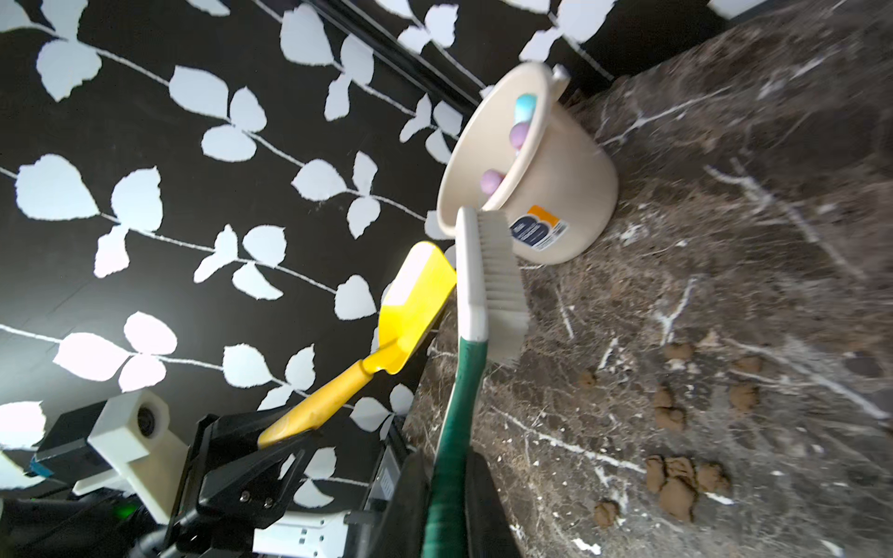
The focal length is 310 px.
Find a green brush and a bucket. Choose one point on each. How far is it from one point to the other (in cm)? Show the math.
Green brush: pixel (491, 312), depth ≈ 12.5 cm
Bucket: pixel (556, 192), depth ≈ 35.9 cm
Gap in the image plane ≈ 15.7 cm
Depth gap = 35.9 − 12.5 = 23.4 cm
Straight-line distance = √(gap in the image plane² + depth gap²) = √(15.7² + 23.4²) = 28.2 cm
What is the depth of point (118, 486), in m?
0.198
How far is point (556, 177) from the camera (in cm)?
35.1
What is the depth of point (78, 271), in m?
0.518
